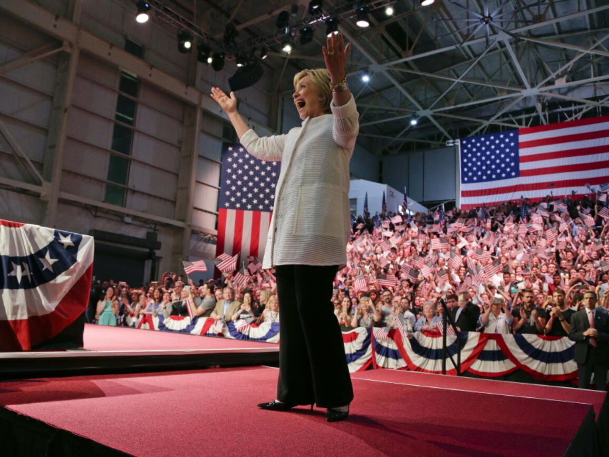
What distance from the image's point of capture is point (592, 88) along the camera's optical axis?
1848 cm

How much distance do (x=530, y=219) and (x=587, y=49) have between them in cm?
564

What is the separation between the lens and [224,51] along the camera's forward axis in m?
14.2

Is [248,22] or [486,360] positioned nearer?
[486,360]

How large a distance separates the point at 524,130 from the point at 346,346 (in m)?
11.1

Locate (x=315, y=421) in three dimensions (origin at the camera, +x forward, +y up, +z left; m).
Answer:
(1.65, -0.68, -0.04)

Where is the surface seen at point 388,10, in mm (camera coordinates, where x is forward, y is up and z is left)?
(11409, 5325, -2047)

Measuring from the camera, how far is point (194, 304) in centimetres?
873

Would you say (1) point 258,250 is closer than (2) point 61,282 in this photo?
No

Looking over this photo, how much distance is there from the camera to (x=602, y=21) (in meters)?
15.0

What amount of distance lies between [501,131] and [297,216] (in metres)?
22.8

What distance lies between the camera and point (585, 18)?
14.9 metres

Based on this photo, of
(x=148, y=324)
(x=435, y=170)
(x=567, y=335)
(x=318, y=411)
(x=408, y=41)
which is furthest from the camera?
(x=435, y=170)

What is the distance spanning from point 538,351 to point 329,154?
5165 millimetres

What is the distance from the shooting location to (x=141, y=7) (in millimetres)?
11947

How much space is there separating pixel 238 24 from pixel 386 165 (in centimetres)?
1177

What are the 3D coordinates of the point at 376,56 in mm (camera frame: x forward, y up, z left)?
(17404, 6395, -2690)

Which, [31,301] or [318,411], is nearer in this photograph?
[318,411]

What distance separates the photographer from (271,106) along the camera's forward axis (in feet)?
63.2

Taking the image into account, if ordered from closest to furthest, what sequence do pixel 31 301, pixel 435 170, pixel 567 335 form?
pixel 31 301, pixel 567 335, pixel 435 170

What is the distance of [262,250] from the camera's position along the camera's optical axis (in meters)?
13.2

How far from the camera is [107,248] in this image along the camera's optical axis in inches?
547

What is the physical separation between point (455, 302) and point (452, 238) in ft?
14.0
